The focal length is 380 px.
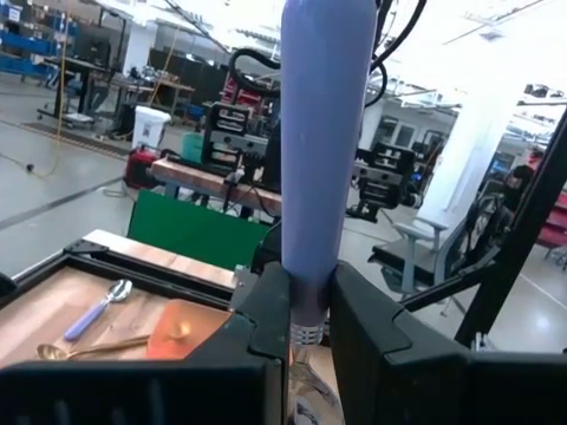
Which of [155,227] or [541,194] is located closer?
[541,194]

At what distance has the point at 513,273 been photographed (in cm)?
63.2

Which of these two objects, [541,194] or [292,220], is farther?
[541,194]

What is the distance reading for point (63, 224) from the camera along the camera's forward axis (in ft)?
9.01

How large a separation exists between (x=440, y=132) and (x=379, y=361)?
5.41 meters

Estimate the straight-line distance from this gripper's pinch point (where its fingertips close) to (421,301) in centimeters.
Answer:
61.2

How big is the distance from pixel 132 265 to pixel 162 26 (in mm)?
5222

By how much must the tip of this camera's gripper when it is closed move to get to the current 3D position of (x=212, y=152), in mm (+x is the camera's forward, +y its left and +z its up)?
(240, 72, 75)

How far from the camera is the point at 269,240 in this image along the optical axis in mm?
655

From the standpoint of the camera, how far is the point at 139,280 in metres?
0.68

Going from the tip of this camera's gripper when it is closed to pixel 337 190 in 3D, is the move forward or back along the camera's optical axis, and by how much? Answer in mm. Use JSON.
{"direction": "back", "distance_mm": 24}

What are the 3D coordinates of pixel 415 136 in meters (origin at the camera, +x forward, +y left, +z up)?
(5.034, -1.710, 0.993)

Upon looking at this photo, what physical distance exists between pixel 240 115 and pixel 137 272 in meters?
0.48

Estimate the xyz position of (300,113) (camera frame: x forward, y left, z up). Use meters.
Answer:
(0.076, -0.003, 0.020)

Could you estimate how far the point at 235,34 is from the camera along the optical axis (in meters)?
4.97

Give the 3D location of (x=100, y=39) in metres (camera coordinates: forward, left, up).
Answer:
(4.922, 2.397, 2.271)

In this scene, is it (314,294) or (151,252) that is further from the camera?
(151,252)

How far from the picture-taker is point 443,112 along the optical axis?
16.181 ft

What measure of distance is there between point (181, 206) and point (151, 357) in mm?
1213

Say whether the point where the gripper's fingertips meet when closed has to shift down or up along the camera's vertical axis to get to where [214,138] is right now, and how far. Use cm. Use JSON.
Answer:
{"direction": "up", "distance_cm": 8.6}

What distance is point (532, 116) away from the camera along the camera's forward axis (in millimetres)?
4867

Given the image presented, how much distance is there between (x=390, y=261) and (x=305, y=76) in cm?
240.2

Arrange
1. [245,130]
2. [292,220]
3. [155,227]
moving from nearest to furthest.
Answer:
1. [292,220]
2. [245,130]
3. [155,227]

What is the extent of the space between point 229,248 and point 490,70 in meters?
4.03

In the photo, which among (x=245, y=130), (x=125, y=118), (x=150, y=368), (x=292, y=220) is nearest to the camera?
(x=150, y=368)

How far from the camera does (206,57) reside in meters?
5.09

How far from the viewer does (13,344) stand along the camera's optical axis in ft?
1.54
